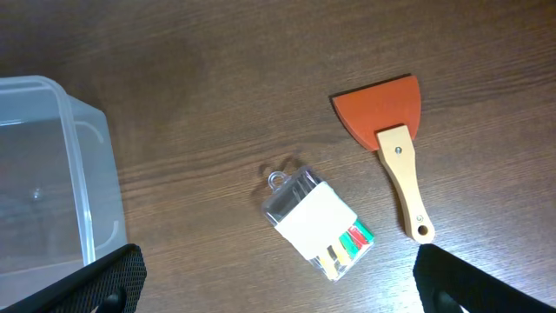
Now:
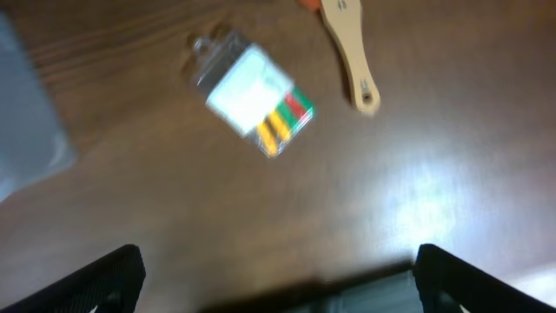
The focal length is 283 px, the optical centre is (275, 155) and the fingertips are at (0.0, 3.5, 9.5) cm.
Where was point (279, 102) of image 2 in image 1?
[343, 233]
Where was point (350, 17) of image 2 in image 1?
[406, 160]
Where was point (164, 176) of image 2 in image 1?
[222, 294]
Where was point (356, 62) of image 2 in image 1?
[411, 198]
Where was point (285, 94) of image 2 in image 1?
[348, 226]
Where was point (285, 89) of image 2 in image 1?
[349, 221]
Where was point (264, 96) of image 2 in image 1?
[329, 227]
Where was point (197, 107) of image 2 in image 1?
[263, 229]
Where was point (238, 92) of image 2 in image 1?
[306, 222]
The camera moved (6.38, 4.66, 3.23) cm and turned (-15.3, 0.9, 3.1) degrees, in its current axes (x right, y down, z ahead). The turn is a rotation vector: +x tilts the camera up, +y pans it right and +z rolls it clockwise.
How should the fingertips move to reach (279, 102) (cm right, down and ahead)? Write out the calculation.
In image 1: (343, 233)
Lens distortion: small
With the camera's turn undone = (343, 233) rotated by (15.3, -0.9, -3.1) degrees = (338, 152)
Parallax in x = 338 - 279 = 59 px
Pixels from centre = 338 - 275 = 63 px
Depth = (focal length * move right - pixels from centre * move ahead) / parallax = (283 * 6.38 - 63 * 3.23) / 59 = (1805.54 - 203.49) / 59 = 1602.05 / 59 = 27.2 cm
Right of the camera = (x - centre x) * depth / focal length = (279 - 275) * 27.2 / 283 = 0.4 cm
Down from the camera = (y - centre y) * depth / focal length = (102 - 155) * 27.2 / 283 = -5.1 cm
Offset = (right, down, depth) - fingertips = (0.4, -5.1, 27.2) - (0.0, 3.5, 9.5) = (0.4, -8.6, 17.7) cm
Would the fingertips close on that exact spot? no
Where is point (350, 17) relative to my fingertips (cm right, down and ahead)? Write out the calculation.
In image 1: (406, 160)
Lens distortion: small
With the camera's turn undone = (406, 160) rotated by (15.3, -0.9, -3.1) degrees = (403, 76)
Parallax in y = 76 - 17 = 59 px
Pixels from centre = 76 - 155 = -79 px
Depth = (focal length * move down - pixels from centre * move ahead) / parallax = (283 * 4.66 - (-79) * 3.23) / 59 = (1318.78 - (-255.17)) / 59 = 1573.95 / 59 = 26.7 cm
Right of the camera ~ 7.2 cm
Down from the camera ~ -13.2 cm
Offset = (right, down, depth) - fingertips = (7.2, -13.2, 26.7) - (0.0, 3.5, 9.5) = (7.2, -16.7, 17.2) cm
Would the fingertips close on that exact spot? no
